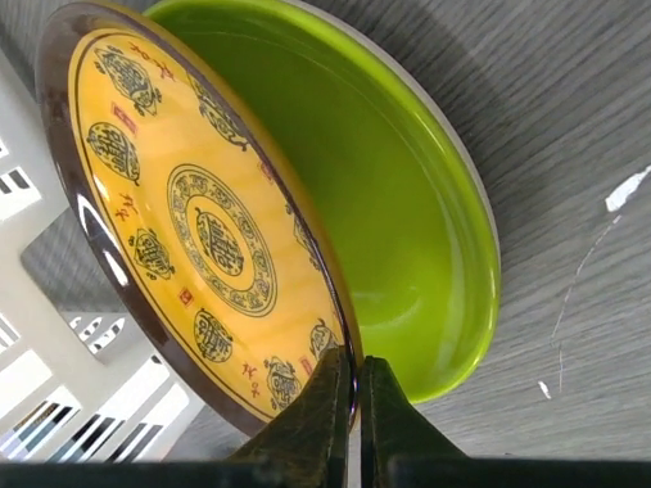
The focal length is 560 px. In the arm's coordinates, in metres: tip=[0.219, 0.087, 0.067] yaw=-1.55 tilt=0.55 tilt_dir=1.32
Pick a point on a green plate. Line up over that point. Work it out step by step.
Green plate: at (425, 225)
Going straight down, the gripper lands at: (423, 281)
Error right in the picture ≈ -0.002 m
Error up in the picture ≈ 0.020 m
Picture right, in the arm's axes = (cos(yaw), sin(yaw)) = (cos(-1.55), sin(-1.55)) = (0.021, -1.000)
Picture up, in the arm's axes = (-sin(yaw), cos(yaw)) = (1.000, 0.021)
Move = error right × picture right + error up × picture up = -0.002 × (0.021, -1.000) + 0.020 × (1.000, 0.021) = (0.020, 0.002) m
Goal = tip + move = (0.219, 0.087) + (0.020, 0.002) = (0.239, 0.089) m
Length of the move = √(0.020² + 0.002²) = 0.02010 m
Already lined up (within 0.02 m)? 0.02010 ≥ 0.02, so no
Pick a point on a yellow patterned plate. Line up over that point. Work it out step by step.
Yellow patterned plate: at (206, 248)
Going straight down, the gripper lands at: (423, 281)
Error right in the picture ≈ -0.078 m
Error up in the picture ≈ -0.006 m (measured parallel to the ground, though from here the point appears above the landing spot)
Picture right, in the arm's axes = (cos(yaw), sin(yaw)) = (cos(-1.55), sin(-1.55)) = (0.021, -1.000)
Picture up, in the arm's axes = (-sin(yaw), cos(yaw)) = (1.000, 0.021)
Move = error right × picture right + error up × picture up = -0.078 × (0.021, -1.000) + (-0.006) × (1.000, 0.021) = (-0.008, 0.078) m
Goal = tip + move = (0.219, 0.087) + (-0.008, 0.078) = (0.211, 0.165) m
Length of the move = √((-0.008)² + 0.078²) = 0.078 m
Already lined up (within 0.02 m)? 0.078 ≥ 0.02, so no
